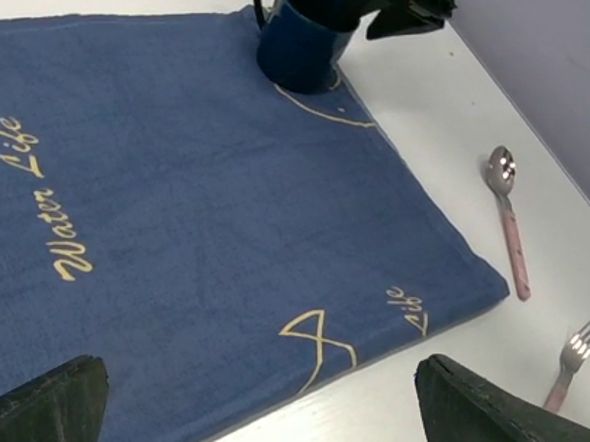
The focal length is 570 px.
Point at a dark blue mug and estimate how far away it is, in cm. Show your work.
Location: (303, 35)
Edge pixels: (261, 29), (355, 29)
Span in the image = 355 - 261 = 94 px
True span ≈ 9.6 cm
Distance = focal length * true span / span in the image = 570 * 9.6 / 94 = 58.2 cm
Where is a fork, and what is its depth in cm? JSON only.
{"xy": [587, 339], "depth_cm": 59.4}
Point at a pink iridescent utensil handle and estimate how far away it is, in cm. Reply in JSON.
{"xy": [509, 223], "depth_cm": 65.0}
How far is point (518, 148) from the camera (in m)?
0.751
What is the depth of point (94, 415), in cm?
14.2
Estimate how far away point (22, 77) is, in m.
0.470
